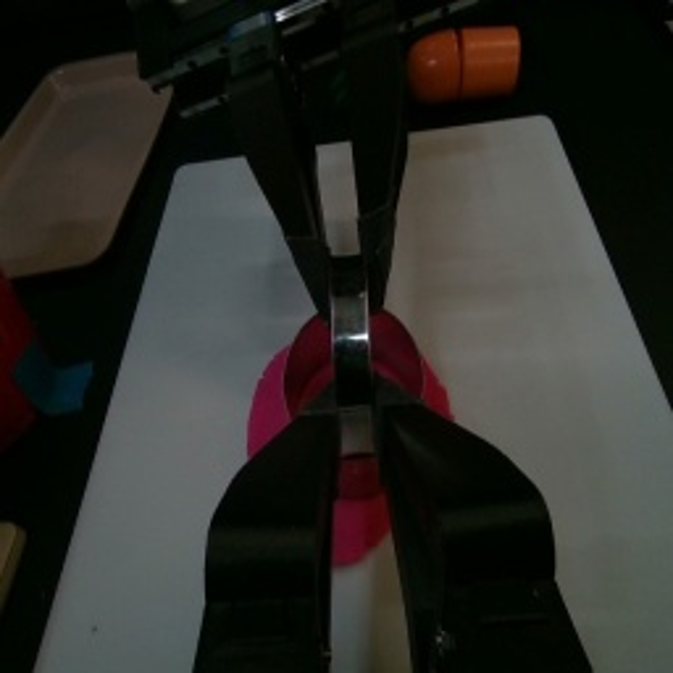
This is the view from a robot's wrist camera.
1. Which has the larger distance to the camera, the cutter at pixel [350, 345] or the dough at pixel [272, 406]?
The dough
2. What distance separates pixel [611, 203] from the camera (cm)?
23.6 cm
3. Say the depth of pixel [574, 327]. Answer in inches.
7.9 in
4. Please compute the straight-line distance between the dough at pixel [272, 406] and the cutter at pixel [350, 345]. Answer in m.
0.076 m
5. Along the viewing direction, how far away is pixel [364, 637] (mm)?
153 mm
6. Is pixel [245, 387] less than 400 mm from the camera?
Yes
